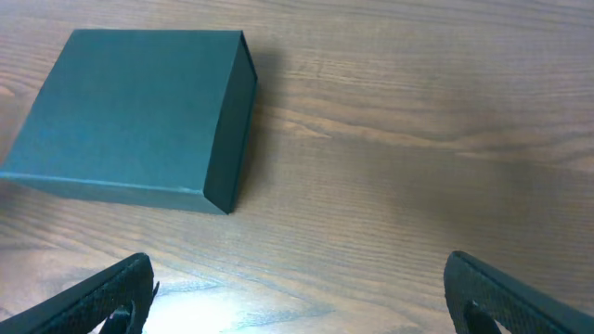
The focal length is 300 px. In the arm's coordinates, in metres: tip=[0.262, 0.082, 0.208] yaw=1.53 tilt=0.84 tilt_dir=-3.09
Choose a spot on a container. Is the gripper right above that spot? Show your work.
Container: at (130, 117)
Where the gripper would land: (317, 288)
Offset right in the image ≈ -0.169 m
Offset up in the image ≈ 0.146 m
Image right, in the arm's axes = (cos(yaw), sin(yaw)) = (cos(1.53), sin(1.53)) = (0.041, 0.999)
Image up, in the arm's axes = (-sin(yaw), cos(yaw)) = (-0.999, 0.041)
Move = offset right × image right + offset up × image up = -0.169 × (0.041, 0.999) + 0.146 × (-0.999, 0.041) = (-0.153, -0.163) m
Target = tip + move = (0.262, 0.082) + (-0.153, -0.163) = (0.109, -0.081) m
Distance to move = √((-0.153)² + (-0.163)²) = 0.224 m
Lined up (within 0.02 m)? 0.224 ≥ 0.02, so no
